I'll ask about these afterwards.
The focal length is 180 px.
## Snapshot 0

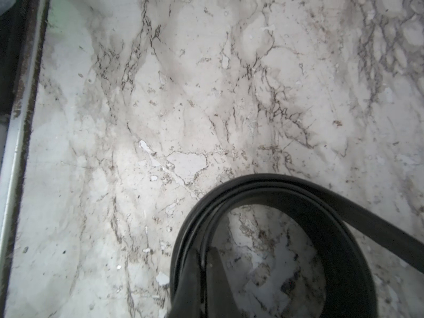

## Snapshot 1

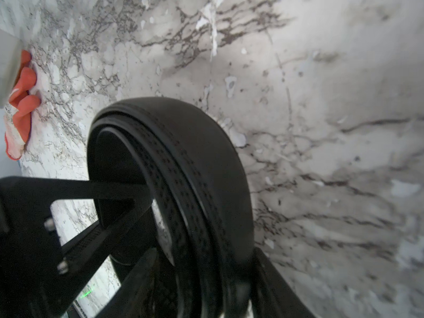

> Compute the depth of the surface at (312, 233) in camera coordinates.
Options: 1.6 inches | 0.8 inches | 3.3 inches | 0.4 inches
3.3 inches
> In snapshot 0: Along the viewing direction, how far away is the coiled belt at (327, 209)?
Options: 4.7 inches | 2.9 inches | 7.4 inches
4.7 inches
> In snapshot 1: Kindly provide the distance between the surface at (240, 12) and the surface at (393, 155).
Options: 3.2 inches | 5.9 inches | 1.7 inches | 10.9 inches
3.2 inches
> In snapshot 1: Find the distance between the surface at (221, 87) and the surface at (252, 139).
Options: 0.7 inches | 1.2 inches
1.2 inches
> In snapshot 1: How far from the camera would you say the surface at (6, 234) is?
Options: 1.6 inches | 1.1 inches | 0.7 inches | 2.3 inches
2.3 inches
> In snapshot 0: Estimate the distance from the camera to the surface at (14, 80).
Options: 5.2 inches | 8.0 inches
5.2 inches
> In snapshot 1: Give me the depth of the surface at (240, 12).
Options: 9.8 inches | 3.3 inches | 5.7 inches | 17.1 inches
3.3 inches
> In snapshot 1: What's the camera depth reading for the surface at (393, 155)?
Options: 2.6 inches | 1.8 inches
2.6 inches
